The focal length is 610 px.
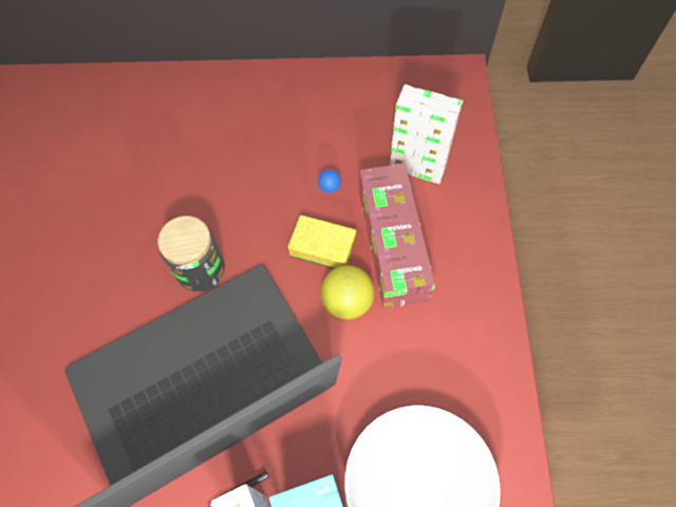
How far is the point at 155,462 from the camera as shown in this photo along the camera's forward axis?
2.126ft

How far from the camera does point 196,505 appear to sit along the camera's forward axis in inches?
32.58

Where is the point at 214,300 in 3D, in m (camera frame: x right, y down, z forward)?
(-0.190, 0.073, 0.943)

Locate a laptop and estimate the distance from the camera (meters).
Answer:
(194, 385), 0.886 meters

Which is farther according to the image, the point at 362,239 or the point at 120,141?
the point at 120,141

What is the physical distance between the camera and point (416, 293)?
2.978 feet

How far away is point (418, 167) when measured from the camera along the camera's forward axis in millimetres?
1021

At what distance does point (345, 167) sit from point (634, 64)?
51.48 inches

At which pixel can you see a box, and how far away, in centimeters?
(395, 237), 92.0 centimeters

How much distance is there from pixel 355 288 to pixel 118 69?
661 millimetres

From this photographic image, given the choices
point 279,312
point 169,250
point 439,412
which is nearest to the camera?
point 439,412

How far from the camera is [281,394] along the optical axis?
678mm

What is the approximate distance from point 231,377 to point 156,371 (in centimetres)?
11.2

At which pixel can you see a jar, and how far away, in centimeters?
(191,254), 86.6 centimeters

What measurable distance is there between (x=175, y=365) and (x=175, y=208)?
10.87 inches

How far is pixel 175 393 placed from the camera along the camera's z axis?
88.2cm

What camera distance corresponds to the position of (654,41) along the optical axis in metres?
1.81

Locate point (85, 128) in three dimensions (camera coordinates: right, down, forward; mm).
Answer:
(-458, -227, 1105)

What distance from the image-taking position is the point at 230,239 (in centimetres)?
100.2

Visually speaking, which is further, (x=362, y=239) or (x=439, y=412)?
(x=362, y=239)
